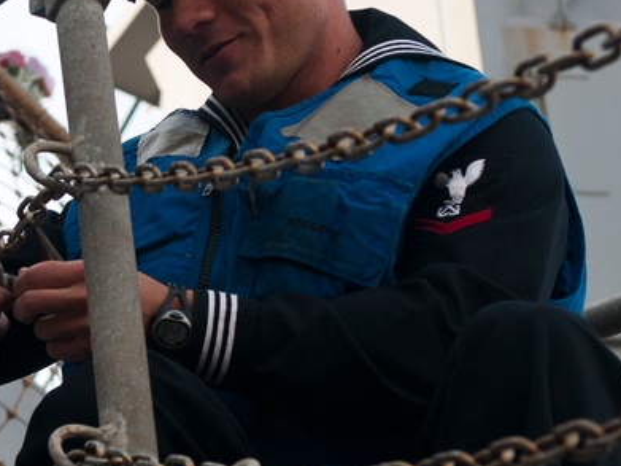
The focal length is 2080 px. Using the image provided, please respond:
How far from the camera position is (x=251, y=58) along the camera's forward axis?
2574 mm

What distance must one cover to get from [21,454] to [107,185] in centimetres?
34

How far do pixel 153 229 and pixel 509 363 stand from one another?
0.57 m

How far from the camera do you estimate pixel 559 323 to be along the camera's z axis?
1978 millimetres

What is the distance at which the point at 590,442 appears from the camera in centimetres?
154

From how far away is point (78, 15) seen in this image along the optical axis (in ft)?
7.07

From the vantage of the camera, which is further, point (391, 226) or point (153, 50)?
point (153, 50)

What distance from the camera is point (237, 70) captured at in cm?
258

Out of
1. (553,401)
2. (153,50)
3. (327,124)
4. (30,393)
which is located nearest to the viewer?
(553,401)

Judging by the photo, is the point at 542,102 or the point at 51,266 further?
the point at 542,102

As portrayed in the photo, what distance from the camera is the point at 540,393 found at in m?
1.91

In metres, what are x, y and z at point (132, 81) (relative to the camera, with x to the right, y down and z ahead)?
(-1.08, -0.92, 12.78)

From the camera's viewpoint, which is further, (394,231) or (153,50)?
(153,50)

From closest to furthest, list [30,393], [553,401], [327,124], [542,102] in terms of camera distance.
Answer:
[553,401]
[327,124]
[30,393]
[542,102]

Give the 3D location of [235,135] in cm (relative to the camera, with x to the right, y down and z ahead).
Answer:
(-9, -12, 255)

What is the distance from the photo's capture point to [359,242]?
2240mm

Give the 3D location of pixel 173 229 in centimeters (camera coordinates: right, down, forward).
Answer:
(-15, 0, 235)

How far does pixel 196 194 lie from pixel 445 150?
294 mm

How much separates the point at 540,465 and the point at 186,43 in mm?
1189

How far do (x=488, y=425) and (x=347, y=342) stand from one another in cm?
20

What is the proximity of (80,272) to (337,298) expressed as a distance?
261mm

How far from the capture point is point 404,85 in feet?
8.07

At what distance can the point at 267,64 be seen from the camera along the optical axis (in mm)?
2573
